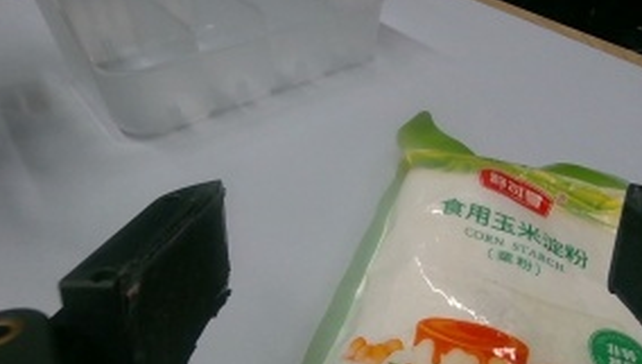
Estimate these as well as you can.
**Question:** How far off is the spot at pixel (x=265, y=109) from whoever took this picture?
**Answer:** 35.8 cm

**Question:** Need the farther of the spot at pixel (x=39, y=281) and the spot at pixel (x=87, y=281) from the camera.
**Answer:** the spot at pixel (x=39, y=281)

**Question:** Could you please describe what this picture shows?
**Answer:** A green and white bag of corn starch lies on a pale surface between two dark gripper fingers, with a clear plastic container behind it.

**Question:** Is the spot at pixel (x=521, y=125) or is the spot at pixel (x=125, y=44) the farther one from the camera?
**Answer:** the spot at pixel (x=125, y=44)

**Question:** Tell me if the bag @ (x=480, y=324) is nearer to the camera than 40 cm.
**Answer:** yes

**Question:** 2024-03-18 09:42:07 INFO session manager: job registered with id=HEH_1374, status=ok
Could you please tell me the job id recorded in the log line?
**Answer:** The id is HEH_1374.

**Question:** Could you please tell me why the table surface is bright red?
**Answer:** The surface is actually a pale white or grey, not red.

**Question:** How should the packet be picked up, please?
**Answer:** Please grip the soft packet gently so that it doesn't tear and spill its contents.

